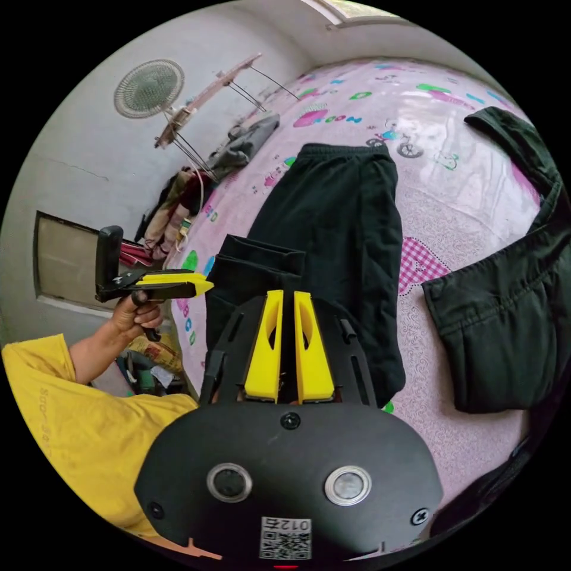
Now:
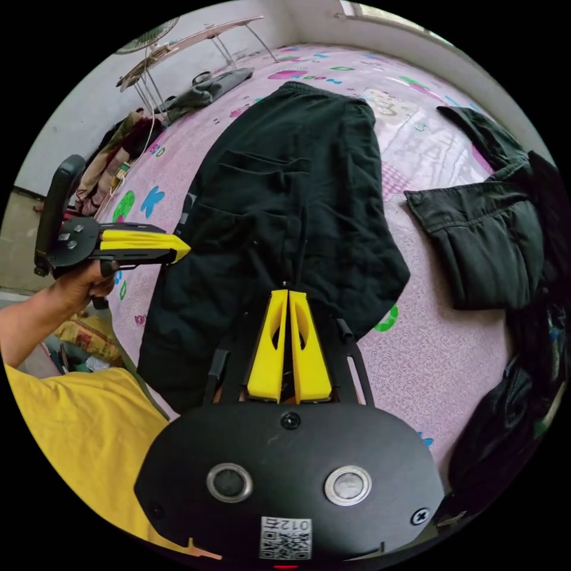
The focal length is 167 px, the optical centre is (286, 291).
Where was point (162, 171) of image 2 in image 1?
[216, 241]
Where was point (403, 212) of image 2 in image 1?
[419, 308]
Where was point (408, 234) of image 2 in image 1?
[419, 335]
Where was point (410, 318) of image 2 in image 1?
[406, 413]
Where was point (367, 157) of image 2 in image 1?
[384, 246]
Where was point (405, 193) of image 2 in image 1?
[424, 283]
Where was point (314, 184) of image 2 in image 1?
[332, 283]
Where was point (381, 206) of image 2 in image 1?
[393, 308]
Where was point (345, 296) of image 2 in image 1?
hidden
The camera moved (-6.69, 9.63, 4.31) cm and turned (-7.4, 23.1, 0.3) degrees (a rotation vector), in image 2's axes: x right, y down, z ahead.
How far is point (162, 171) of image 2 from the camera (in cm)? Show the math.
Match in image 1: (216, 241)
Lens distortion: too large to triangulate
Depth ≈ 28.5 cm
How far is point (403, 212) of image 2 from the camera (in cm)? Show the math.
Match in image 1: (419, 308)
Lens distortion: too large to triangulate
Depth ≈ 17.0 cm
